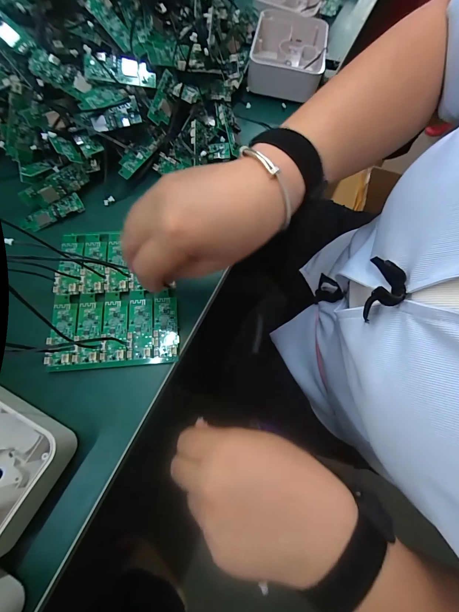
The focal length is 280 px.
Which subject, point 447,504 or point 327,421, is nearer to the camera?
point 447,504

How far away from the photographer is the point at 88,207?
12.96 inches

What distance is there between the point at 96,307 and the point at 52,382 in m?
0.078

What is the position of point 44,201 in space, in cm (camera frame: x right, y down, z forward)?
(-20.6, -11.6, 31.7)

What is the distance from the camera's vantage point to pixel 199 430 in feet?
0.739

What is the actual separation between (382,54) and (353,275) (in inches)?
7.12

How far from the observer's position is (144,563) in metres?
0.751

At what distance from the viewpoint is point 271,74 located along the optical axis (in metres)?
0.374

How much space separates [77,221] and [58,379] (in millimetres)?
176

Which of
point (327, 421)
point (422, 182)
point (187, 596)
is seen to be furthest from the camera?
point (187, 596)

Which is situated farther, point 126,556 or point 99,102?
point 126,556

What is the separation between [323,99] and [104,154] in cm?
23.8

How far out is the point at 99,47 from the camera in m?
0.296

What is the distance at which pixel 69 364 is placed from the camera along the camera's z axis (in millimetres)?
264

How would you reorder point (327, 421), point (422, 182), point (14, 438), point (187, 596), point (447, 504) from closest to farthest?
1. point (447, 504)
2. point (422, 182)
3. point (14, 438)
4. point (327, 421)
5. point (187, 596)

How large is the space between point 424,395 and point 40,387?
30.3 centimetres

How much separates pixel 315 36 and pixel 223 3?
142mm

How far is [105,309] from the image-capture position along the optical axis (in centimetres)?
28.4

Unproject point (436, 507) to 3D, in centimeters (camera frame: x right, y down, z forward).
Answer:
(12.2, 11.9, 16.8)

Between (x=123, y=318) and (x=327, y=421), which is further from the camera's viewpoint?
(x=327, y=421)

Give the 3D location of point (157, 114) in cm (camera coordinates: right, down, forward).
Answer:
(-7.8, -20.7, 30.8)

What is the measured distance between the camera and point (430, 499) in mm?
170

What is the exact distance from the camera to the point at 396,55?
0.225m
